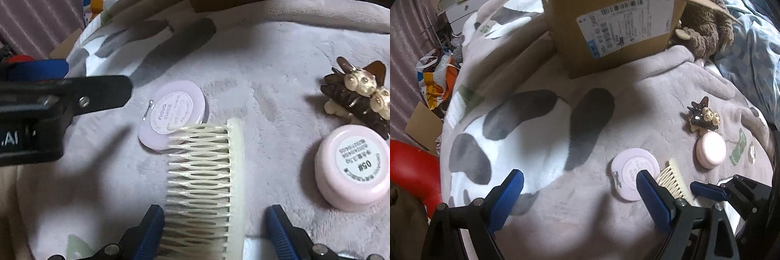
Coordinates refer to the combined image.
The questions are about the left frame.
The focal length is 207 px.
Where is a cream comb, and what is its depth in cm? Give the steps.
Pixel: (207, 187)
Edge pixels: (166, 190), (244, 198)
Apparent size = √((244 - 166)² + (198 - 190)²) = 78 px
Real size ≈ 4.6 cm
Distance = focal length · real size / apparent size = 207 · 4.6 / 78 = 12.2 cm
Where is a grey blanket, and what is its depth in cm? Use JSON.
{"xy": [285, 49], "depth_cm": 15.0}
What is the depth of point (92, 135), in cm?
15.2
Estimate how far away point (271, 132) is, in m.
0.125
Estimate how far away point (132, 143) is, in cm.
14.1
